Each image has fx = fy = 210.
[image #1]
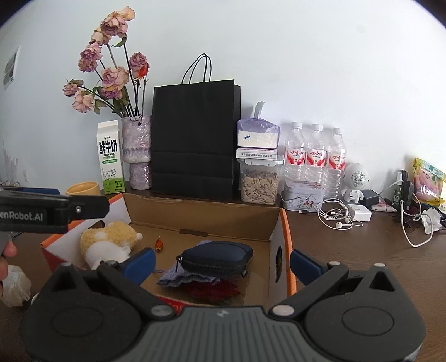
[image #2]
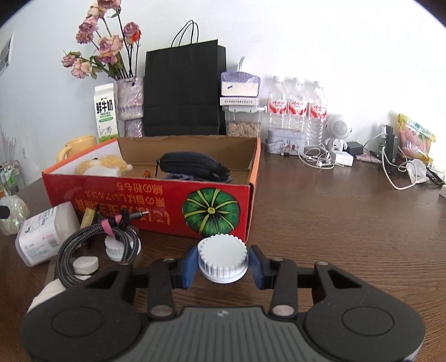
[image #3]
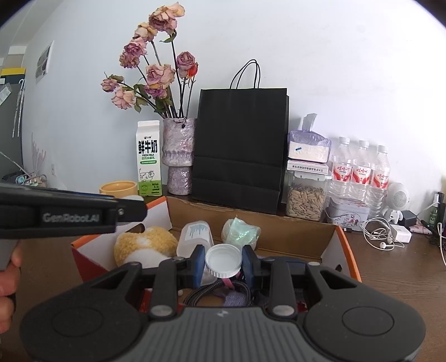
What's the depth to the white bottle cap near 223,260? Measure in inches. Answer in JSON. {"estimate_in": 4.9}
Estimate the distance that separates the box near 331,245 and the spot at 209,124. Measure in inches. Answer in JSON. {"estimate_in": 17.1}
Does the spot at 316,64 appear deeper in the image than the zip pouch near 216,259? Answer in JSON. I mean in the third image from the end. {"estimate": true}
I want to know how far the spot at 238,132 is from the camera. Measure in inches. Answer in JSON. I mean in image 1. {"estimate_in": 18.9}
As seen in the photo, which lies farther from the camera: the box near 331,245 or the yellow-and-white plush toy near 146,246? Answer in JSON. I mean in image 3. {"estimate": "box"}
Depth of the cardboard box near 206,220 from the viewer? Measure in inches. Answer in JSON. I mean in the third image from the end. {"estimate_in": 15.2}
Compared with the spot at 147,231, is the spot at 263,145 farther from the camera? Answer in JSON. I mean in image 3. {"estimate": true}
